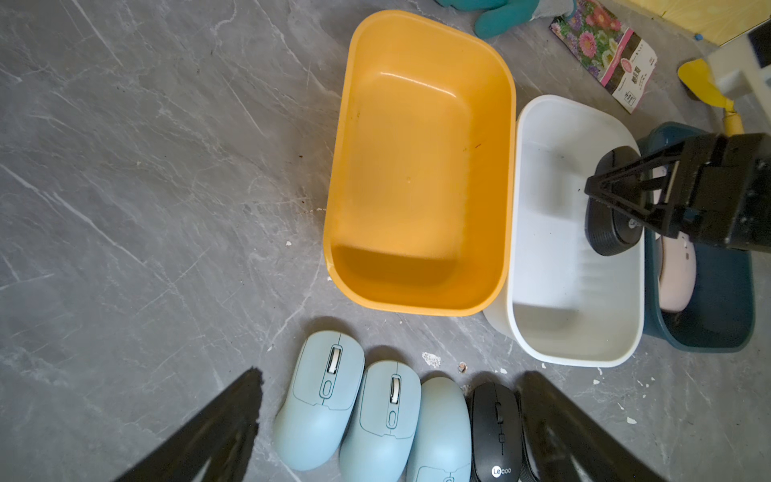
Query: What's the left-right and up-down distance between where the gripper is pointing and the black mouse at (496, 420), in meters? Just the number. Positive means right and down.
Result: (+0.11, +0.19)
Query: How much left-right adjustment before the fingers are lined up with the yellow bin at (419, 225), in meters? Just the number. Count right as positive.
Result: +0.03
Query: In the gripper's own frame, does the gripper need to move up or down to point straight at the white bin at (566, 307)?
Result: down
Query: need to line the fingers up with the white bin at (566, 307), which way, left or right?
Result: right
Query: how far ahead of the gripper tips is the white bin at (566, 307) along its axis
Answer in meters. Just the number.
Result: 0.19
